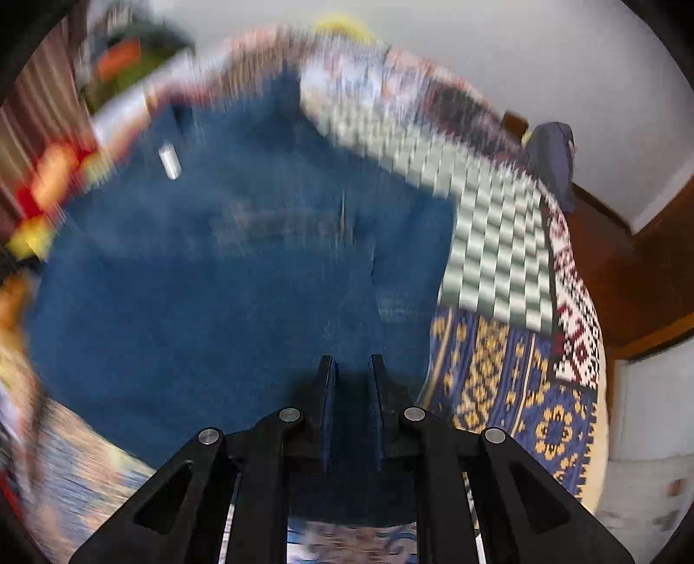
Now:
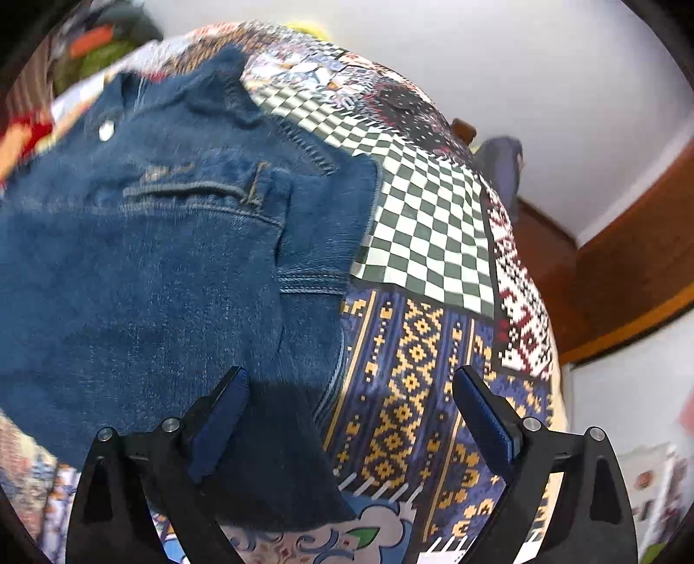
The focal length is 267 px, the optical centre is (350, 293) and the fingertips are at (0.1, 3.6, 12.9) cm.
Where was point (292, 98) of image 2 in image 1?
[353, 110]
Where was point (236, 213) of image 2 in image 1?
[330, 250]
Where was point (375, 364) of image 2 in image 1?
[451, 376]
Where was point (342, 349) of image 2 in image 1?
[429, 363]
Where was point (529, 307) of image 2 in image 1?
[583, 320]
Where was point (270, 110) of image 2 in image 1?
[334, 127]
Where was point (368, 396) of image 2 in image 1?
[445, 403]
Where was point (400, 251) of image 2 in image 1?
[471, 273]
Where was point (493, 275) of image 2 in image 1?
[553, 290]
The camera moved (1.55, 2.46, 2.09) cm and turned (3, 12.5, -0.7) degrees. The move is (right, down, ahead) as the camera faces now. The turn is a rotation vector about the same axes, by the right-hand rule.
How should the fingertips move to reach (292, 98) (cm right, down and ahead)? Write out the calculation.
Match in image 1: (353, 110)
Lens distortion: too large to triangulate
Estimated depth ≈ 21.5 cm
Right of the camera ≈ -5.9 cm
Down from the camera ≈ -20.0 cm
From the fingertips = (right, down, depth) - fingertips = (-5.9, -20.0, 21.5) - (0.1, 3.6, 12.9) = (-6.0, -23.6, 8.6) cm
If I closed now, would that point be between the fingertips? no
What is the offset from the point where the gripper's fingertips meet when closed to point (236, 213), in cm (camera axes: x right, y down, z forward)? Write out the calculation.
Match in image 1: (330, 250)
Lens distortion: too large to triangulate
Estimated depth ≈ 12.5 cm
Right of the camera ≈ -5.9 cm
Down from the camera ≈ -4.1 cm
From the fingertips = (right, down, depth) - fingertips = (-5.9, -4.1, 12.5) - (0.1, 3.6, 12.9) = (-6.0, -7.7, -0.4) cm
If I closed now, would that point be between the fingertips? no
